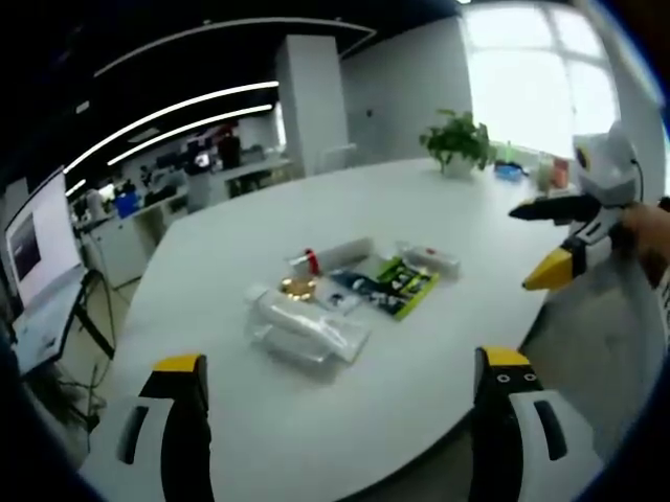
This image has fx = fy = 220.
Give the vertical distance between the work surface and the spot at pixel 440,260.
Approximately 1.2 in

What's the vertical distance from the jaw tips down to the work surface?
Approximately 4.7 in

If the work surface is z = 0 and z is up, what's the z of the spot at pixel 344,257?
Approximately 0.7 in

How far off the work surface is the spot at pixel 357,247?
Approximately 1.0 in

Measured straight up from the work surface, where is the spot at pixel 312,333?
Approximately 0.7 in

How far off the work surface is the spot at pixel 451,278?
Approximately 0.0 in

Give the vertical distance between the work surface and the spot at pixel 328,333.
Approximately 0.6 in

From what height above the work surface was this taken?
Approximately 8.9 in

